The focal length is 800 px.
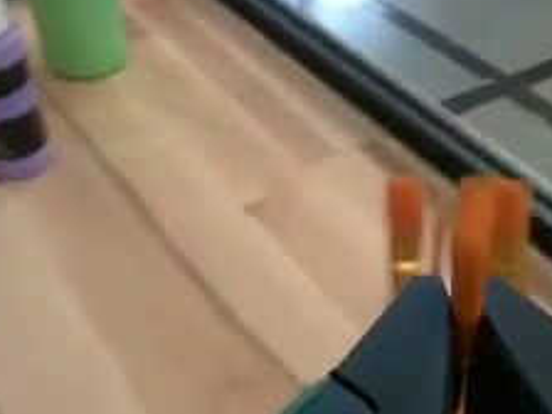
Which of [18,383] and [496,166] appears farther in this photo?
[496,166]

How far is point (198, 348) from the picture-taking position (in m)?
0.33

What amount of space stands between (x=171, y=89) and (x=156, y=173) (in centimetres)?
7.9

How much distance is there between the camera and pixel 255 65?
19.75 inches

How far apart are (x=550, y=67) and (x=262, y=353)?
6.400 ft

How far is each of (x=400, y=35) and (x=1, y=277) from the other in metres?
2.00

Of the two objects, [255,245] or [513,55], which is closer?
[255,245]

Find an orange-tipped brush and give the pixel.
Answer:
[459, 237]

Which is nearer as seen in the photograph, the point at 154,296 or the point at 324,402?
the point at 324,402

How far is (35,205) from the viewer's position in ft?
1.34

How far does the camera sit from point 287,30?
20.12 inches

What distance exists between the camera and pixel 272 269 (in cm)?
36.4

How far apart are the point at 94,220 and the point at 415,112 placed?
0.569 ft

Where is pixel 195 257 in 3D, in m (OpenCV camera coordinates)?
(-0.034, 0.023, 0.374)

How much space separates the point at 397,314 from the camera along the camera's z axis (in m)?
0.09

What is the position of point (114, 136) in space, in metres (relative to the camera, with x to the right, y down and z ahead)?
(-0.085, -0.038, 0.450)

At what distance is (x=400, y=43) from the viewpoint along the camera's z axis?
220.5cm

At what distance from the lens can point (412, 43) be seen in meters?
2.20
